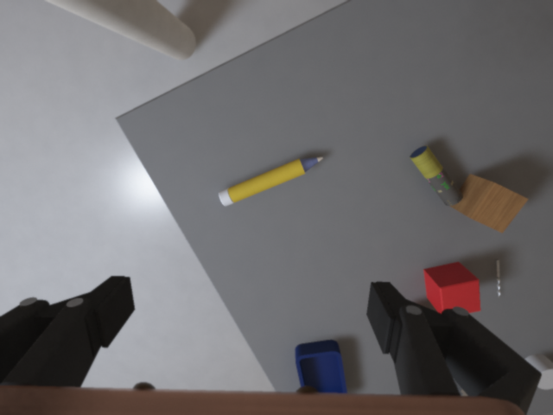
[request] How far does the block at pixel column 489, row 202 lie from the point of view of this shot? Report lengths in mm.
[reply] Approximately 275 millimeters.
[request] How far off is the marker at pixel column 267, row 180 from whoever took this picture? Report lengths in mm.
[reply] Approximately 293 millimeters.
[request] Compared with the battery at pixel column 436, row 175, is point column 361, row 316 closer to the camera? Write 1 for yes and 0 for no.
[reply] 0
